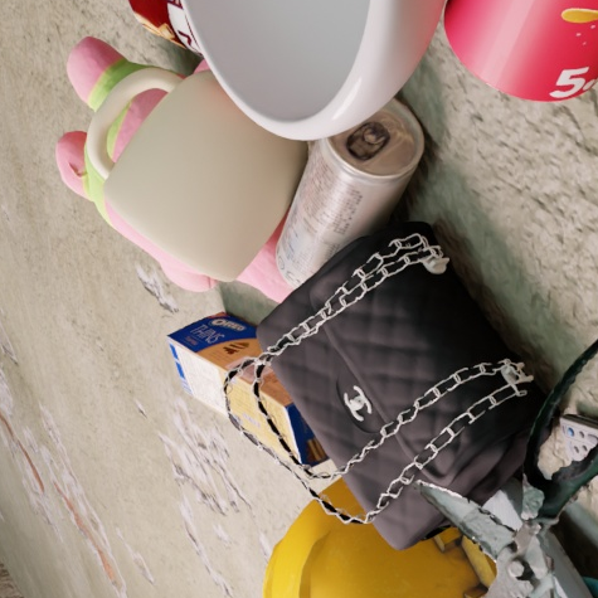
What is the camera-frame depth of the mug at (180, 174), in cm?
66.4
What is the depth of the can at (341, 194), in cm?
64.2
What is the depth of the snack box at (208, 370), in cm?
85.9
